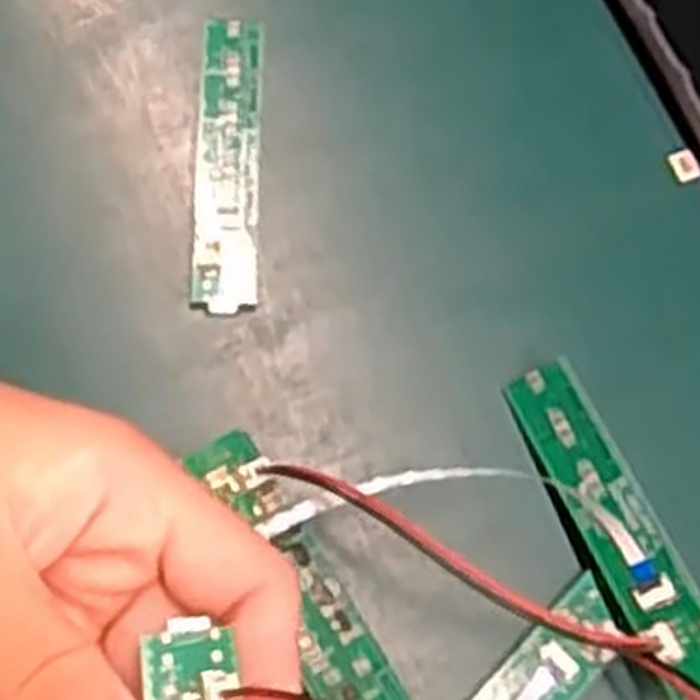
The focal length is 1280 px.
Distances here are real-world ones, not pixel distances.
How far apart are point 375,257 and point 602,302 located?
0.06m

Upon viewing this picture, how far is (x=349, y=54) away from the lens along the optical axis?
361 millimetres

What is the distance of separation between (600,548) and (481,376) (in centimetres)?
5.2

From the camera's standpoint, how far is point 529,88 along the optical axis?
14.44 inches

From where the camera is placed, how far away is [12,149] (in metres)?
0.34

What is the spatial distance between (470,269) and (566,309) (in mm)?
28

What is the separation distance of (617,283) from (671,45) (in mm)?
68

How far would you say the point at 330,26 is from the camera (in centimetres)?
36.2

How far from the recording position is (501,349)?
347mm

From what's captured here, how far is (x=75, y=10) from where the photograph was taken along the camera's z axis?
13.75 inches

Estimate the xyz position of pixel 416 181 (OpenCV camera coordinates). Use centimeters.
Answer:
(1.8, -4.7, 35.5)

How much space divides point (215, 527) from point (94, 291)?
0.11 metres

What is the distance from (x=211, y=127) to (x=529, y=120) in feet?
0.30

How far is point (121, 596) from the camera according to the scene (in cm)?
23.6

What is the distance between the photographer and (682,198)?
361 mm

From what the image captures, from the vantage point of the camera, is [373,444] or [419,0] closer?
[373,444]

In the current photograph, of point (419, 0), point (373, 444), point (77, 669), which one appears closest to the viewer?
point (77, 669)

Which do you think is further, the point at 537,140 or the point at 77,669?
the point at 537,140

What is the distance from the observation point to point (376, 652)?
32.1 cm

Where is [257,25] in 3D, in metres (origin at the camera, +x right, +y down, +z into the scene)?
(-0.026, -0.091, 0.353)

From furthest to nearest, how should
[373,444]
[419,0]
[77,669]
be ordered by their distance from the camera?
[419,0] > [373,444] > [77,669]

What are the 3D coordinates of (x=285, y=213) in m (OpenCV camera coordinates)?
(-0.017, -0.037, 0.342)

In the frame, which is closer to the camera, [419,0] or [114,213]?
[114,213]
